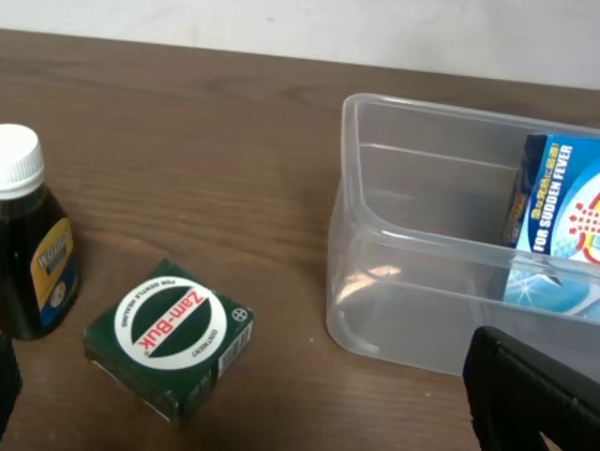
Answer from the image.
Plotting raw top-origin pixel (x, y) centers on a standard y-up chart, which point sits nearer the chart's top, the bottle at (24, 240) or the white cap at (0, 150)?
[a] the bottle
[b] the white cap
a
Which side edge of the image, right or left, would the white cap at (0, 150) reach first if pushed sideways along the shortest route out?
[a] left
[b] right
a
